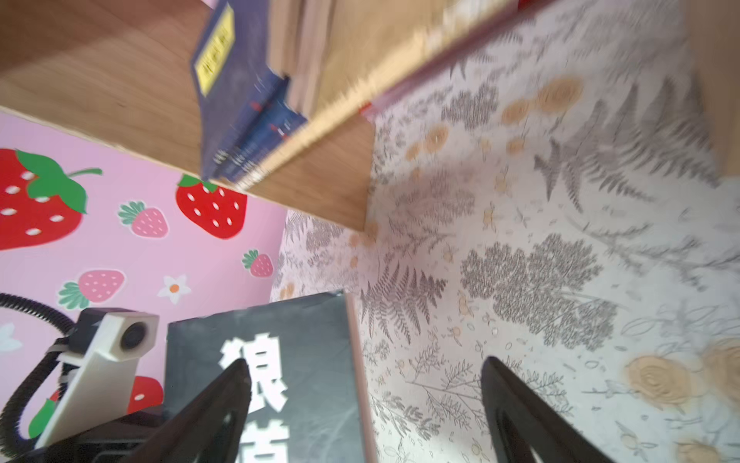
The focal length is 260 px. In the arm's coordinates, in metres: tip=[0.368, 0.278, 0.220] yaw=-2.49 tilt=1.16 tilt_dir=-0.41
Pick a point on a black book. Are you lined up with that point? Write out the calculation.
Black book: at (312, 360)
Where the gripper would land if it went straight down: (552, 372)
Gap right in the image ~ -0.064 m
Gap up in the image ~ 0.005 m
Image right, in the arm's axes = (cos(yaw), sin(yaw)) = (cos(-2.49), sin(-2.49)) = (-0.795, -0.606)
Image up, in the arm's axes = (-sin(yaw), cos(yaw)) = (0.606, -0.795)
Move = gap right * image right + gap up * image up = -0.064 * (-0.795, -0.606) + 0.005 * (0.606, -0.795) = (0.054, 0.035) m
Target = tip + move = (0.368, 0.278) + (0.054, 0.035) = (0.422, 0.313) m
Length of the move = sqrt(0.054**2 + 0.035**2) = 0.064 m
Lined up (within 0.02 m)? 0.064 >= 0.02, so no
